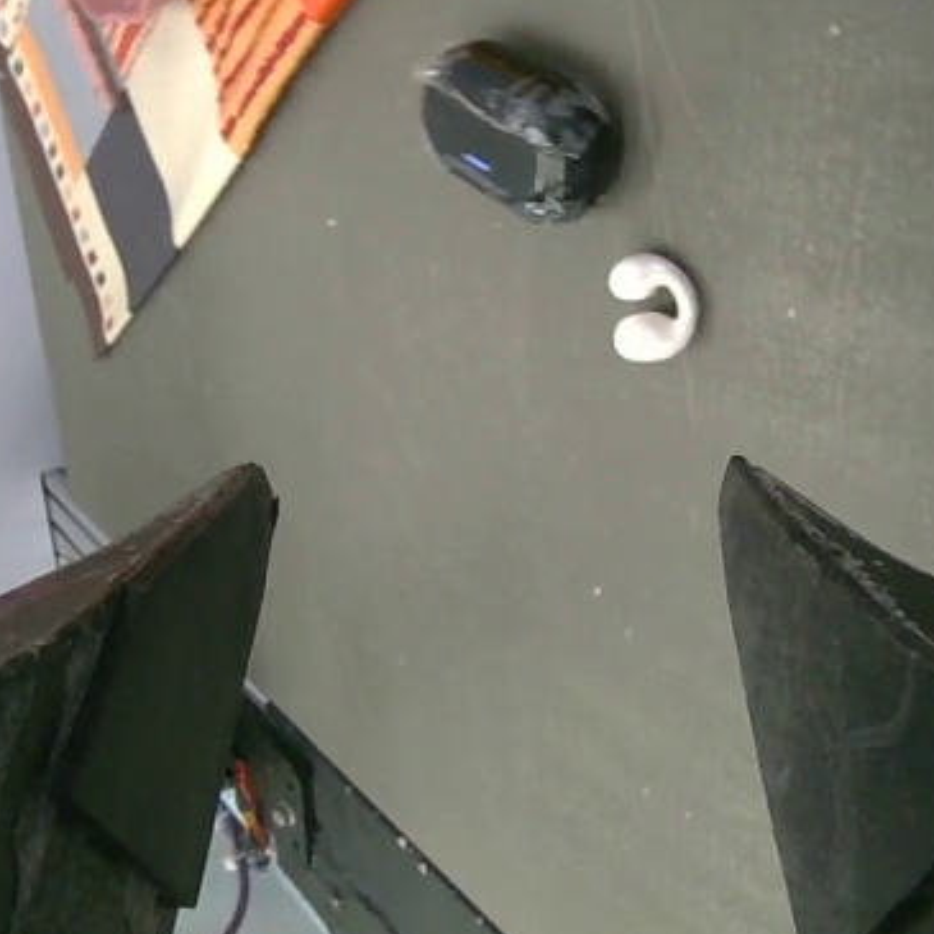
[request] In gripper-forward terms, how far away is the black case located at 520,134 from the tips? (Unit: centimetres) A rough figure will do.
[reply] 13
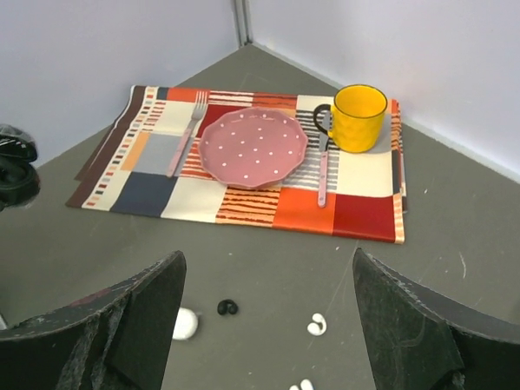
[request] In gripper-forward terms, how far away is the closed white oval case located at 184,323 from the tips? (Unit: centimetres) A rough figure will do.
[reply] 9
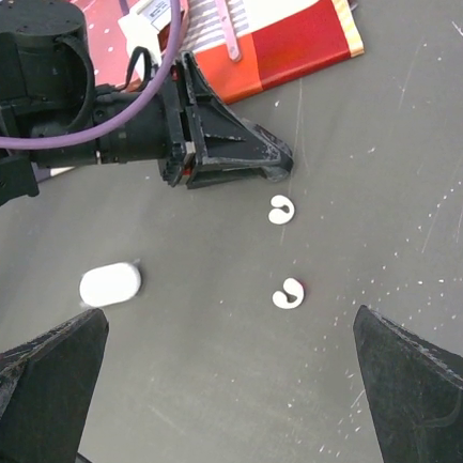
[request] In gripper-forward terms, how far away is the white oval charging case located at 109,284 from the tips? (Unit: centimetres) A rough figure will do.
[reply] 17
